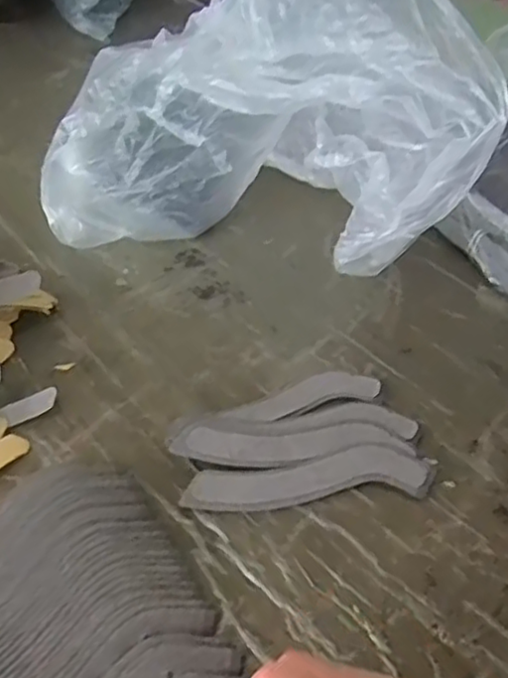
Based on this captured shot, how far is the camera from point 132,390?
48.2 cm

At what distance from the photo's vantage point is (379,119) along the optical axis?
564mm

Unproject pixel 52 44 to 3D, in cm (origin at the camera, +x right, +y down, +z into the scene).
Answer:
(-23.9, -34.8, 78.1)

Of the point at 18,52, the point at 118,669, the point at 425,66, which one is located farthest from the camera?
the point at 18,52

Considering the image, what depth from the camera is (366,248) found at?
1.705ft

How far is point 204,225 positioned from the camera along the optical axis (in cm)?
59.2

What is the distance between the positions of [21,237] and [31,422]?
7.73 inches

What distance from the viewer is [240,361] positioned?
50.7 centimetres

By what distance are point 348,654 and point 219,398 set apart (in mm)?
184

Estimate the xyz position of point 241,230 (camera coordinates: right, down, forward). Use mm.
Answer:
(-11, -97, 603)

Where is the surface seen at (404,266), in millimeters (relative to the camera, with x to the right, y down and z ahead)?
(132, -64, 598)

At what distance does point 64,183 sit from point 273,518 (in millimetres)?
333

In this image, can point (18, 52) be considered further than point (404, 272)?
Yes

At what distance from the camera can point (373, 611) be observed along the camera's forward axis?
15.57 inches

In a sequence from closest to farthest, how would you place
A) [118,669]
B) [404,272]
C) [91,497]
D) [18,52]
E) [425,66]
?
[118,669]
[91,497]
[425,66]
[404,272]
[18,52]

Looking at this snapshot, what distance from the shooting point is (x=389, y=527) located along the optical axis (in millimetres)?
430

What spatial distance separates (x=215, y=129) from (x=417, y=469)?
307 millimetres

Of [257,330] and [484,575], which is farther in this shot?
[257,330]

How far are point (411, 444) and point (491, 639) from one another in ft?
0.410

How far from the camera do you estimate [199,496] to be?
0.422m

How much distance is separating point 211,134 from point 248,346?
0.587ft

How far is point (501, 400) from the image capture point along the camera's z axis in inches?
19.77

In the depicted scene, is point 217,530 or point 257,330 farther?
point 257,330
